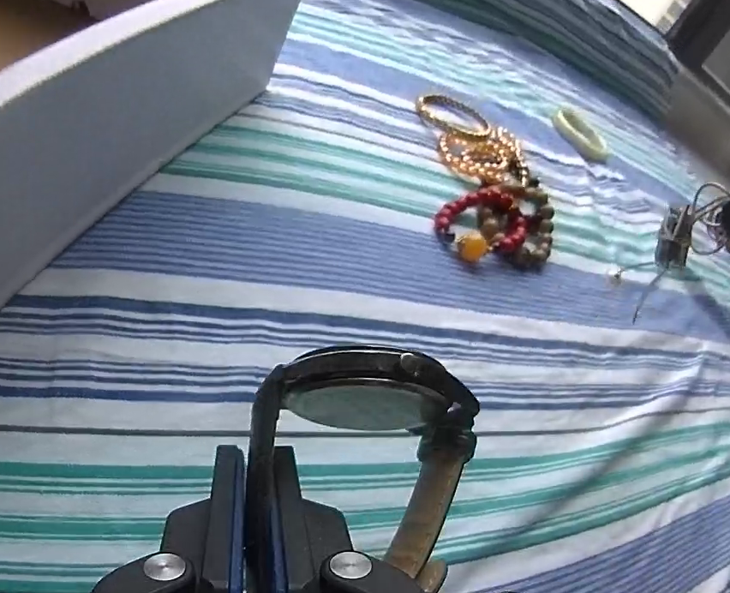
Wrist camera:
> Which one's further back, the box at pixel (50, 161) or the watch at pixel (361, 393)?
The box.
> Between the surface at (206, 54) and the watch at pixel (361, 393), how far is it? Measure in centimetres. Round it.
19 centimetres.
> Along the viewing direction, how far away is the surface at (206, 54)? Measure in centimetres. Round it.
23 centimetres.
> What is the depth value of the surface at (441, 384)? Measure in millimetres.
115 millimetres.
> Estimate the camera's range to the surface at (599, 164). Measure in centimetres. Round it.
53 centimetres.
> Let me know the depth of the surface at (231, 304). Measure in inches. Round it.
9 inches.
